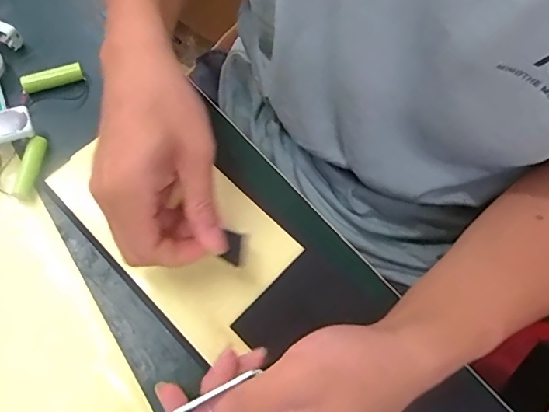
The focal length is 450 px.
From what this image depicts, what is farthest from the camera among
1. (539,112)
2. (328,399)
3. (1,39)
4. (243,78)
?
(243,78)

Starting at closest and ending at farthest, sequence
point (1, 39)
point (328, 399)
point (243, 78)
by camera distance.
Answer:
point (328, 399), point (1, 39), point (243, 78)

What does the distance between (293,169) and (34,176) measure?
235mm

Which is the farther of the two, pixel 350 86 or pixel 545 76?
pixel 350 86

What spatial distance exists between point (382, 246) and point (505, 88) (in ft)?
0.73

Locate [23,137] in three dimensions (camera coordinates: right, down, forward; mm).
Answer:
(-192, -52, 323)

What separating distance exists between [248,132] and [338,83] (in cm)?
17.2

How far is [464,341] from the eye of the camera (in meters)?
0.27

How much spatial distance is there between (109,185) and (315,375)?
14.5cm

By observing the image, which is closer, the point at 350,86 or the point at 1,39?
the point at 350,86

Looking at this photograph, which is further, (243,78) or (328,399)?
(243,78)

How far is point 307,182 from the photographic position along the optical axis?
1.469 ft

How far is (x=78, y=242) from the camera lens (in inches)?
12.53

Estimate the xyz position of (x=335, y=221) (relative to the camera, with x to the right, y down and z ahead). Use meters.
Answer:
(0.057, 0.014, 0.454)

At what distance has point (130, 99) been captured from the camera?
25.2 cm

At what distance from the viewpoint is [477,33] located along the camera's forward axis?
249 mm

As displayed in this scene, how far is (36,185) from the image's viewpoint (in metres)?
0.32

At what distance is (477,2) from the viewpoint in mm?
235

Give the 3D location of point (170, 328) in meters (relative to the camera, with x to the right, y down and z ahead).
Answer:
(-0.072, 0.083, 0.307)

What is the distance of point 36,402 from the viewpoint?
0.910 ft

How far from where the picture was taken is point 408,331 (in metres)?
0.26

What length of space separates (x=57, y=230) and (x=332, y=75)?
22.5 centimetres

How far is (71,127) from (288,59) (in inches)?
7.13
